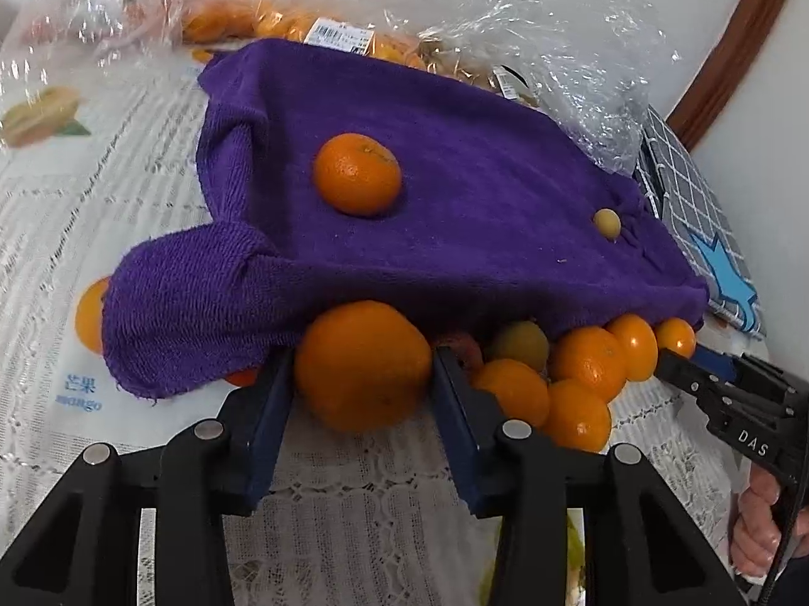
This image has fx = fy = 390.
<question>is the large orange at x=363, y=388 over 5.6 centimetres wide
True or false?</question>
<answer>False.</answer>
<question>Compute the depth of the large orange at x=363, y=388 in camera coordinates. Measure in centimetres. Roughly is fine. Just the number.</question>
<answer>10</answer>
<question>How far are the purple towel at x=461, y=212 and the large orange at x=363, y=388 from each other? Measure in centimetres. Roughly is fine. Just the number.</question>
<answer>14</answer>
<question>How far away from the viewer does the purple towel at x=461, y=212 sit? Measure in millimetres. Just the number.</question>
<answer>215</answer>
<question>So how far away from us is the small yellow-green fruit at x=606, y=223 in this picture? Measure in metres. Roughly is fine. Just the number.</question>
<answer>0.25</answer>
